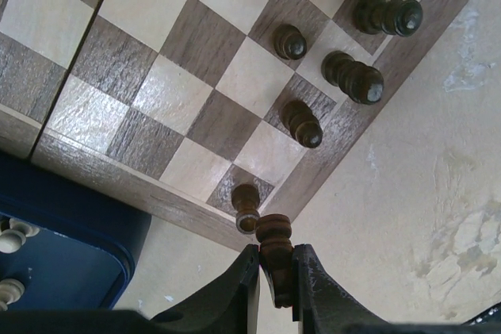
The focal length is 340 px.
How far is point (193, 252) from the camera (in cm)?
25.0
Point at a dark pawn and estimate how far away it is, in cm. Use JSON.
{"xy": [350, 74], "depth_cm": 14.3}
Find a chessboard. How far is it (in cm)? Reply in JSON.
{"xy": [140, 102], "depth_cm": 17.0}
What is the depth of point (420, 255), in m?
0.30
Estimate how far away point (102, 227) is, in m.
0.18
